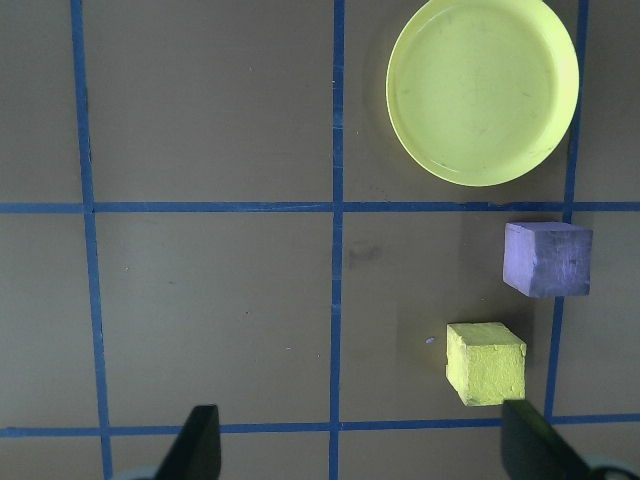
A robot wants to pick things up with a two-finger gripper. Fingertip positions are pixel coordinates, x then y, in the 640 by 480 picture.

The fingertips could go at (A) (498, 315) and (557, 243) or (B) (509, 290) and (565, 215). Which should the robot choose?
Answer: B

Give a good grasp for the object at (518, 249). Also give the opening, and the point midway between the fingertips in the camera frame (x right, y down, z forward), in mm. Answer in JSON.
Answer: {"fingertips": [[543, 298], [549, 213]], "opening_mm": 85, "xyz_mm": [219, 17, 454]}

